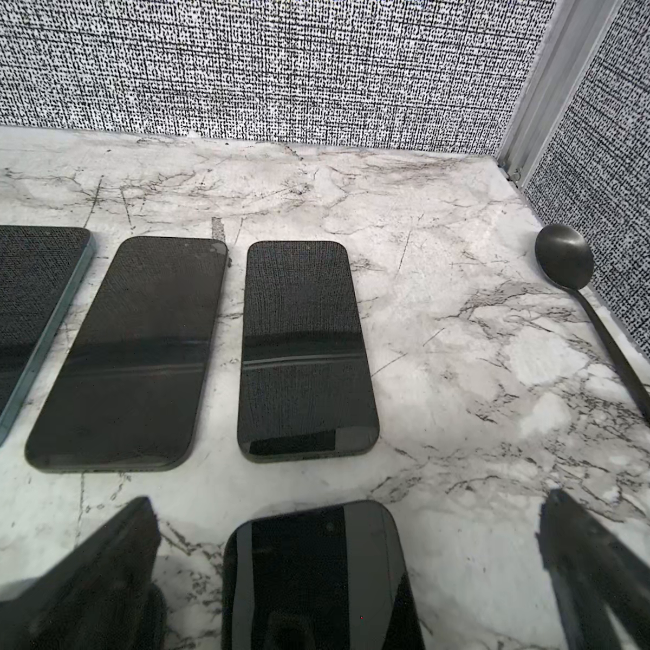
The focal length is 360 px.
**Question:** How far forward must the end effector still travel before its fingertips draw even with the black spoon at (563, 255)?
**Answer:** ~202 mm

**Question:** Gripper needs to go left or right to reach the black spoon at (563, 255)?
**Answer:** right

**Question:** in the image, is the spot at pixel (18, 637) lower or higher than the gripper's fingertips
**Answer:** lower

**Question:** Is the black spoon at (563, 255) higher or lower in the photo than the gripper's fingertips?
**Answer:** higher

